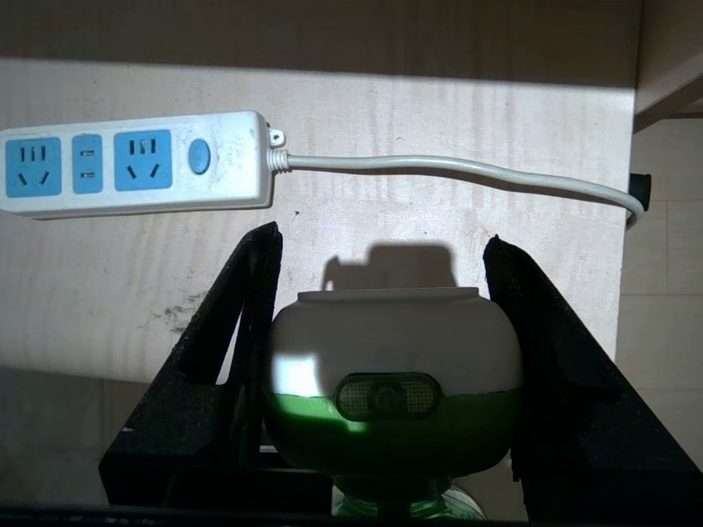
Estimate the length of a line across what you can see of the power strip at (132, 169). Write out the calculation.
True size ≈ 5.4 cm
Endpoints: (130, 120), (135, 213)
Size in the image = sqrt((135 - 130)^2 + (213 - 120)^2) = 93 px
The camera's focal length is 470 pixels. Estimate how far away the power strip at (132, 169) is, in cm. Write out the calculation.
Distance = focal length * true size / size in the image = 470 * 5.4 / 93 = 27.3 cm
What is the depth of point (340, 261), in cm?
29.7
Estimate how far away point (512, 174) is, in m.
0.26
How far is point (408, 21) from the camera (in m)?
0.29
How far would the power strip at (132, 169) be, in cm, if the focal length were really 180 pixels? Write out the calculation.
Distance = focal length * true size / size in the image = 180 * 5.4 / 93 = 10.5 cm
